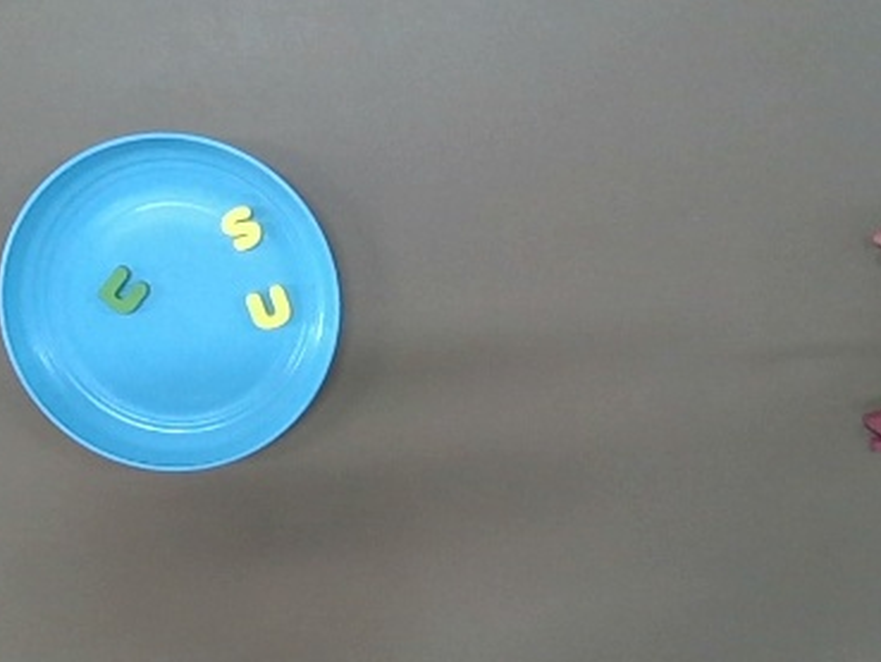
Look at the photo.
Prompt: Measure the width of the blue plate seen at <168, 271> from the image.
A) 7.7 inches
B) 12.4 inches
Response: A

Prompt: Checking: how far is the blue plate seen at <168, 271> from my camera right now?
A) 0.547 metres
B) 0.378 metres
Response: A

